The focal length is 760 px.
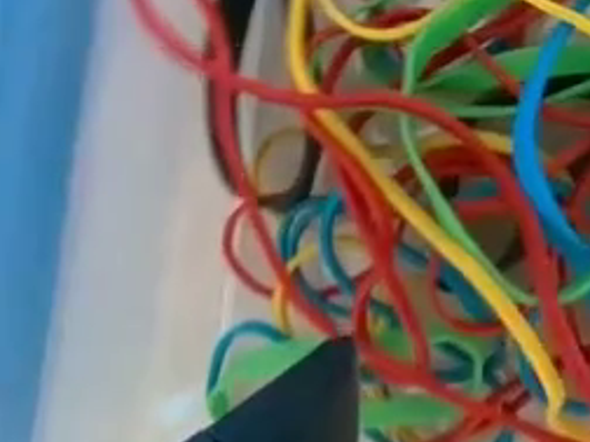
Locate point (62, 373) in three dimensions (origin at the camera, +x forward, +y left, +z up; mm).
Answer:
(214, 62, -42)

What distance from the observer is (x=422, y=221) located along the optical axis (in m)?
0.15

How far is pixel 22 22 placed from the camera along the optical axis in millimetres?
203

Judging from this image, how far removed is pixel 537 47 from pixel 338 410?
0.09m

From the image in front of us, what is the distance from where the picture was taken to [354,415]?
99 mm

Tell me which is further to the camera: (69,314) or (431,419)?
(69,314)

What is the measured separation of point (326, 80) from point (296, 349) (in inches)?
2.49

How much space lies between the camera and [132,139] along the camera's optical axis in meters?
0.20

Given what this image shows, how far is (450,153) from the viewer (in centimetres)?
15.0

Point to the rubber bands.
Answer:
[497,150]

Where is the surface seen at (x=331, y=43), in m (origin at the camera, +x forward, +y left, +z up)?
(0.166, -0.008, 0.038)

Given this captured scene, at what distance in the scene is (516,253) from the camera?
0.504ft

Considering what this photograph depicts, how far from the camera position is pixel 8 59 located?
20.4 cm

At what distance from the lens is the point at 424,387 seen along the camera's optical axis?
161mm

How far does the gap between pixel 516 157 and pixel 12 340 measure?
14.8 centimetres

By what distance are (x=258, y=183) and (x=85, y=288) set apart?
58 millimetres

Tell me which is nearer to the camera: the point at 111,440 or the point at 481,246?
the point at 481,246

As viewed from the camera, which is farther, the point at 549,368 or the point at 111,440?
the point at 111,440
